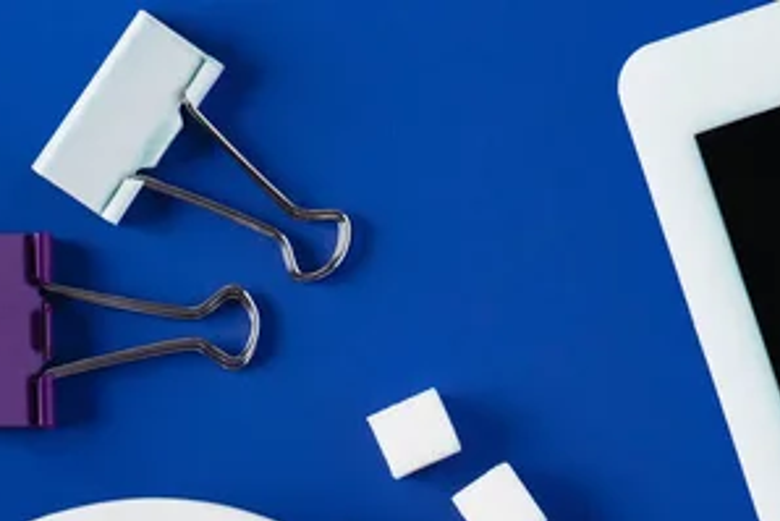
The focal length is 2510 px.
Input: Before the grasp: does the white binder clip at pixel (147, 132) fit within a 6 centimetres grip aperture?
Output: Yes.
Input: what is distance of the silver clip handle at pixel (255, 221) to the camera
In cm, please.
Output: 54.3 centimetres.
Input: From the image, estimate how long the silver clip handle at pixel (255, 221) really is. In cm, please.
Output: 4.8 centimetres.
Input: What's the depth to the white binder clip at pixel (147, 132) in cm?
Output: 54.3 centimetres.
